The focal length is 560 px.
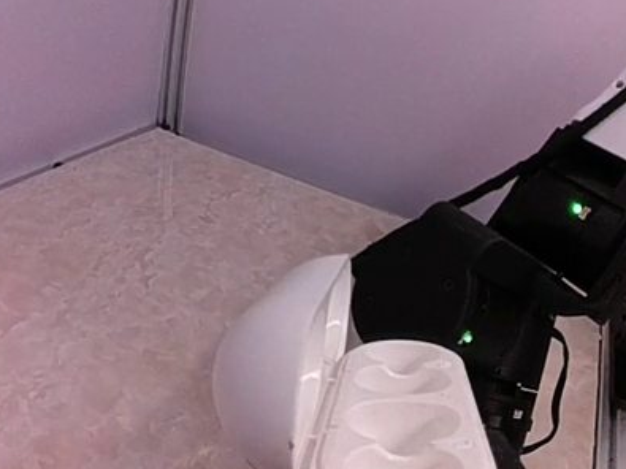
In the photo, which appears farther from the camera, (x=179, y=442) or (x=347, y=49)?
(x=347, y=49)

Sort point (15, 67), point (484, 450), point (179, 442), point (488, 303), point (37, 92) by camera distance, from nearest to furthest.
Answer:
1. point (484, 450)
2. point (488, 303)
3. point (179, 442)
4. point (15, 67)
5. point (37, 92)

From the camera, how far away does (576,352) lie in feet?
1.737

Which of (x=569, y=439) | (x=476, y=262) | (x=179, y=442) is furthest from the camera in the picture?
(x=569, y=439)

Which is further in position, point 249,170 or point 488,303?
point 249,170

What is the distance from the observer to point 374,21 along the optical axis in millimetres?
730

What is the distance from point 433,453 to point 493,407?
0.682ft

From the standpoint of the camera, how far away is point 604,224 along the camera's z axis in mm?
244

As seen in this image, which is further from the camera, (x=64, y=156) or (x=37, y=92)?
(x=64, y=156)

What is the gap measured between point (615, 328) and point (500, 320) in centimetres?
40.3

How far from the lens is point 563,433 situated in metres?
0.430

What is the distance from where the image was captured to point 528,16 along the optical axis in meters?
0.635

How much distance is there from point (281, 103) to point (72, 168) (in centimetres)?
33.1

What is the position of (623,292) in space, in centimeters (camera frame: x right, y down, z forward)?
(15.3, 3.2, 24.9)

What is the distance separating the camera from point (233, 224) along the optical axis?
26.06 inches

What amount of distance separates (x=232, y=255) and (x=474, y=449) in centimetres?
54.6

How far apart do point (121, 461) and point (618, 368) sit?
0.461 m

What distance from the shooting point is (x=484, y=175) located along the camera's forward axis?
29.39 inches

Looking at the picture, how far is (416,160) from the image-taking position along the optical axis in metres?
0.784

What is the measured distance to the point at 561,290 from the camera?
0.772 ft

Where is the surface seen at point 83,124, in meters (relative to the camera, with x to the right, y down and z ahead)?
(-0.344, -0.154, 0.776)

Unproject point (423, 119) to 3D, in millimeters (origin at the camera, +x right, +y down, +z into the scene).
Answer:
(153, -159, 754)

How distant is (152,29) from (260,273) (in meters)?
0.483
